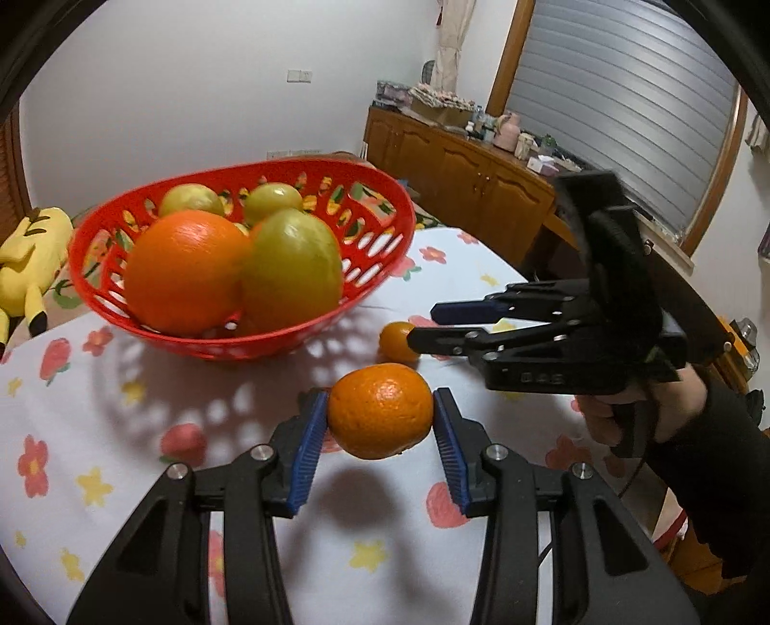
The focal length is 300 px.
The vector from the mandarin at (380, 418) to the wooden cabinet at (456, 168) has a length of 1.652 m.
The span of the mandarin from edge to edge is 0.041 m.
